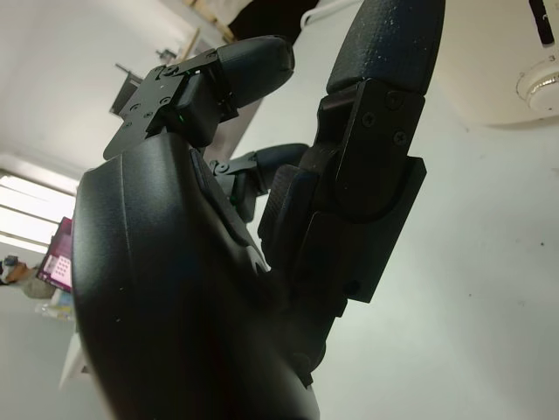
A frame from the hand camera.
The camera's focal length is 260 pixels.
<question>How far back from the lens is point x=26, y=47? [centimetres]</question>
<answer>167.0 cm</answer>
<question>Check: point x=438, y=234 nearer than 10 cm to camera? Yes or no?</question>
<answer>no</answer>
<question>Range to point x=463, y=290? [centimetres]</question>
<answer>13.8 cm</answer>
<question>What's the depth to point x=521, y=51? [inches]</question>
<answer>3.9 in</answer>
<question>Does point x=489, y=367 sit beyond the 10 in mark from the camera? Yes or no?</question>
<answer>no</answer>
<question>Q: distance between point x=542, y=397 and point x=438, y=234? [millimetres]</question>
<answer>85 mm</answer>
